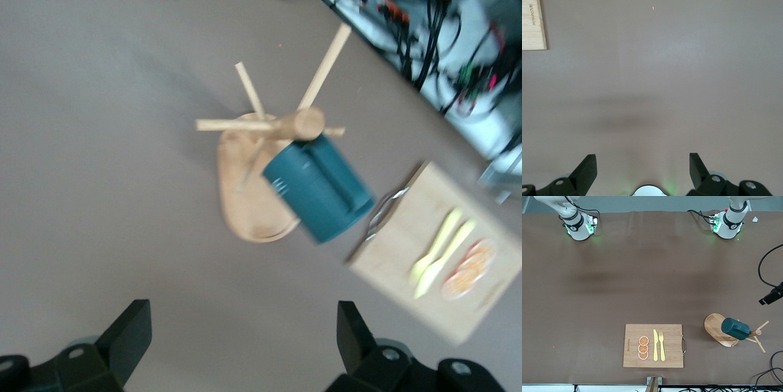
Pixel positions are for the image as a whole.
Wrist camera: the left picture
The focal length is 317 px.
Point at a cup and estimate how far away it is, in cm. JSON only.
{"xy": [321, 190], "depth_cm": 29.3}
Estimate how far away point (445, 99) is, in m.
0.583
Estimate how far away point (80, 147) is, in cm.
48.3
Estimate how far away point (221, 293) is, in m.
0.565
